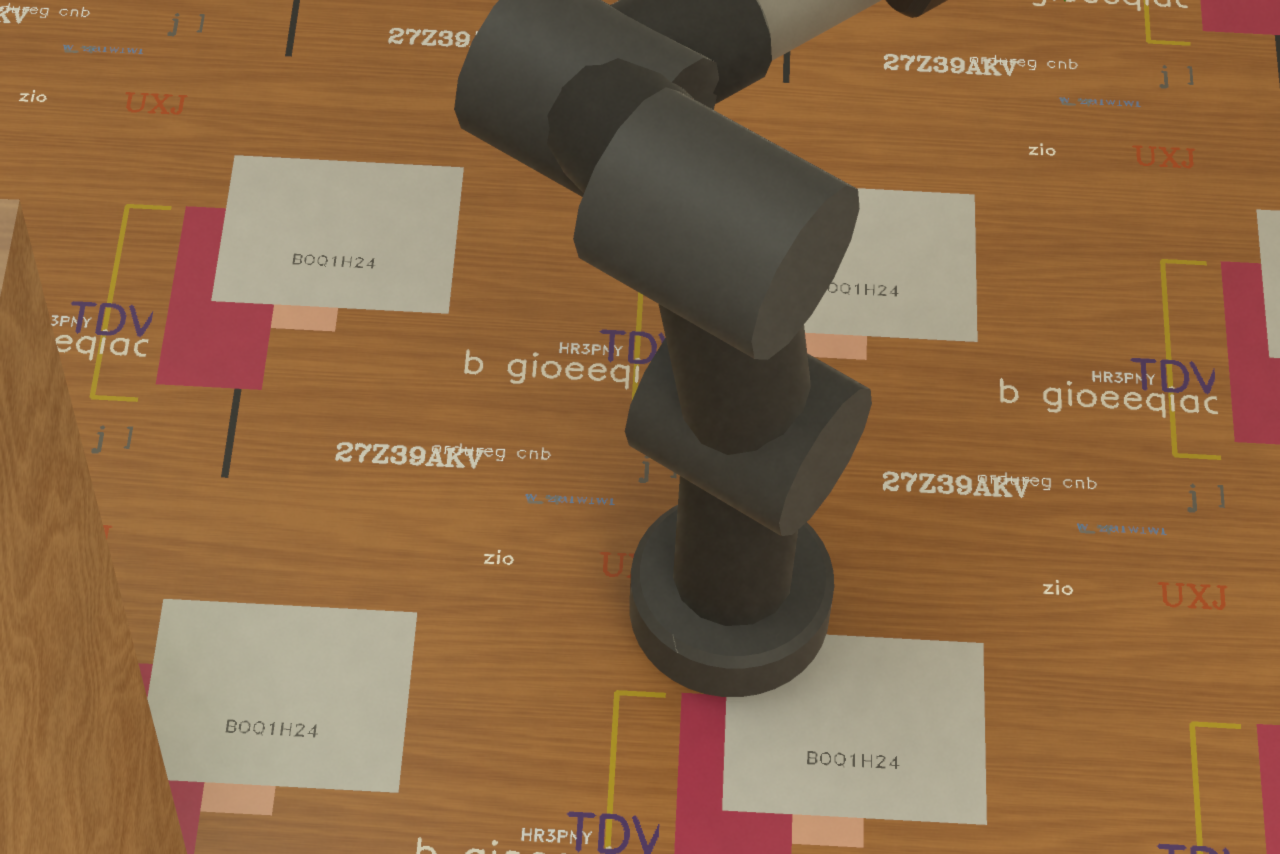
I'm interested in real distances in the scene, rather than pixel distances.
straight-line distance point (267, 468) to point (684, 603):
22 centimeters.
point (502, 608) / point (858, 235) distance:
28 centimeters.
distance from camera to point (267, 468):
135 centimeters.
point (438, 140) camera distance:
146 centimeters.
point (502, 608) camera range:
131 centimeters.
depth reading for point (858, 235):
143 centimeters.
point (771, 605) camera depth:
126 centimeters.
